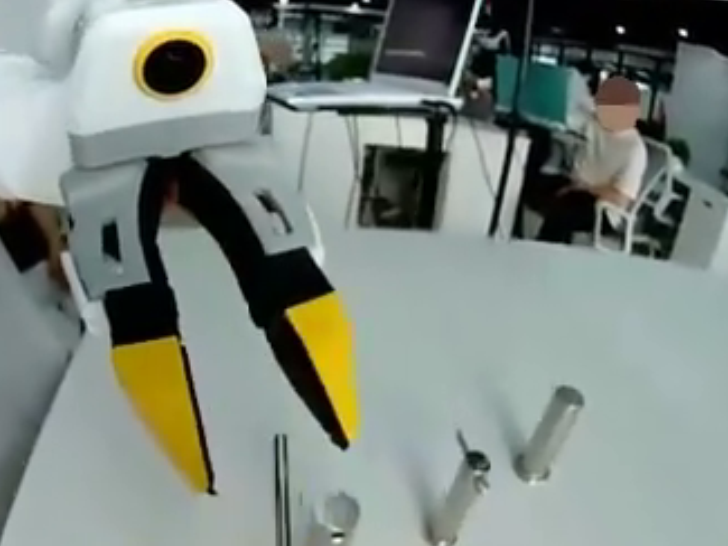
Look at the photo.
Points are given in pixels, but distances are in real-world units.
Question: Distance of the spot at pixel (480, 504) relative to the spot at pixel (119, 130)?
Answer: 10.2 in

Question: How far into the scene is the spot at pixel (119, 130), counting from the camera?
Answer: 5.9 in

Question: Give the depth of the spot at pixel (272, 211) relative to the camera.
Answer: 7.0 in

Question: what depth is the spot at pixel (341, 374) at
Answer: 5.7 in

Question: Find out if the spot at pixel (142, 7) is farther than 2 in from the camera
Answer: Yep

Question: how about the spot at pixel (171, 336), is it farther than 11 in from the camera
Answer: Nope

